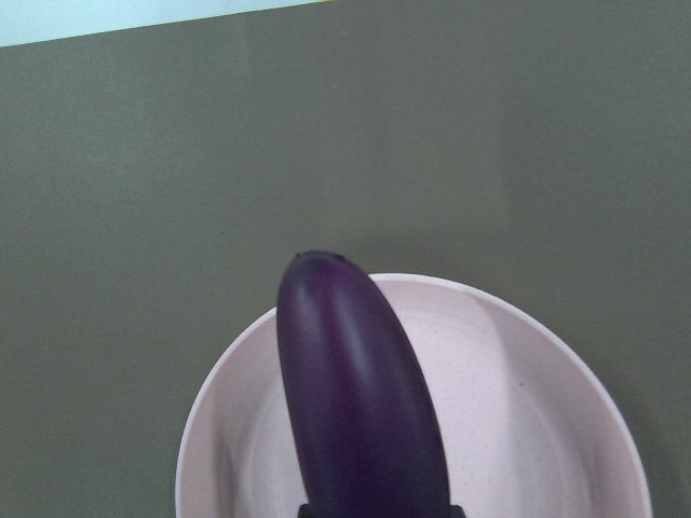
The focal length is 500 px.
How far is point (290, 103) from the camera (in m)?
0.269
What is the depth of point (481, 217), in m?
0.247
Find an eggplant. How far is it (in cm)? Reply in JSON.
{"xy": [363, 420], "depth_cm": 12.7}
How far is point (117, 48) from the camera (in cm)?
28.9
